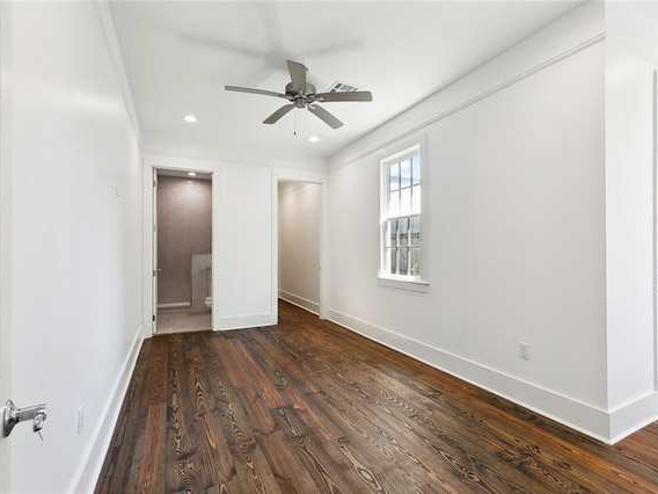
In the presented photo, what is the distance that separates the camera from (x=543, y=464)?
73.7 inches

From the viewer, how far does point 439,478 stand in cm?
179

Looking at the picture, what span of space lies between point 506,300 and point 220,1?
302 cm

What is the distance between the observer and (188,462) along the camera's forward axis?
1.96 meters

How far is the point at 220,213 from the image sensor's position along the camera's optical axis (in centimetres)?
499

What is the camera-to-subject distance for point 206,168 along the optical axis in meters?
4.98

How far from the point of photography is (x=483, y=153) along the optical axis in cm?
290

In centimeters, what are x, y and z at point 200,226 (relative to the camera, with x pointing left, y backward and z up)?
(261, -696, 42)

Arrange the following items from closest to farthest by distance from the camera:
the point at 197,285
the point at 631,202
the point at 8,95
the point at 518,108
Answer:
the point at 8,95, the point at 631,202, the point at 518,108, the point at 197,285

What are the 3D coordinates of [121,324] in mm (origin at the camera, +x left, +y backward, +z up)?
(1784, -2948, -662)

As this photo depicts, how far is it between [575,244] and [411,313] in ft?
6.09

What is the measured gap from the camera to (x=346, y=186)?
17.0 ft

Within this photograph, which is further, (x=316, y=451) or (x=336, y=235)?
(x=336, y=235)

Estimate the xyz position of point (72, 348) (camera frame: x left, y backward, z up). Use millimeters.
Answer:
(1153, -1551, -457)

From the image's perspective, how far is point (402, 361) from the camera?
11.9 feet

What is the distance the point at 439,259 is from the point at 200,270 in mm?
5159

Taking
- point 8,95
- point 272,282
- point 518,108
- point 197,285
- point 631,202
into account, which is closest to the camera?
point 8,95

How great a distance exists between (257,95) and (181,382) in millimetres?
2906

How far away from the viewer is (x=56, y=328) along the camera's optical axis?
4.43ft

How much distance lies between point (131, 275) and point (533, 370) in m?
4.03

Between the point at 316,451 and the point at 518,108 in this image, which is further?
the point at 518,108

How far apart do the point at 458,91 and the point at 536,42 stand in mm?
757

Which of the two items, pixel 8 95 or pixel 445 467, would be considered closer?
pixel 8 95
